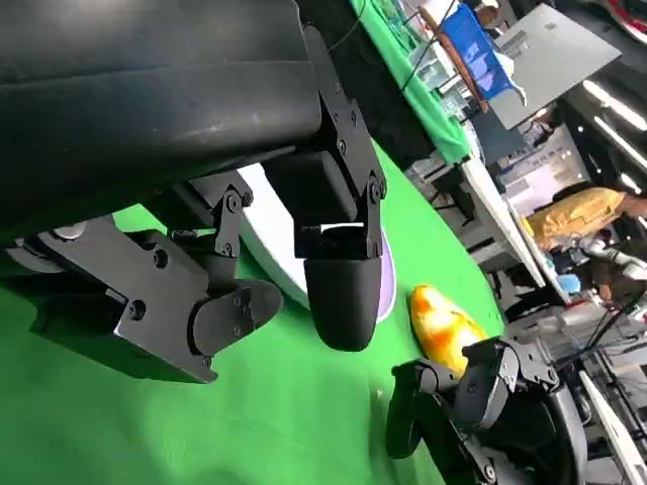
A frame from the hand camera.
**How far into the scene is the spot at (559, 30), counting from the camera?
(1) 8ft (2) 3ft (3) 1ft (4) 5ft**
4

**I want the one farther from the camera, the spot at (313, 418) or the spot at (552, 61).
(1) the spot at (313, 418) (2) the spot at (552, 61)**
2

**What's the range from the camera to the spot at (615, 335)?
(1) 8ft (2) 4ft (3) 15ft (4) 2ft**
1

**Which is at less depth: the spot at (551, 264) or the spot at (184, 294)?
(1) the spot at (551, 264) (2) the spot at (184, 294)**
2

**Please estimate how far the spot at (221, 372) lies from the spot at (551, 264).
(1) 5ft (2) 21ft (3) 10ft**
3

**The spot at (313, 418) and the spot at (615, 335): distance?
(1) 9ft (2) 16ft (3) 5ft**
1

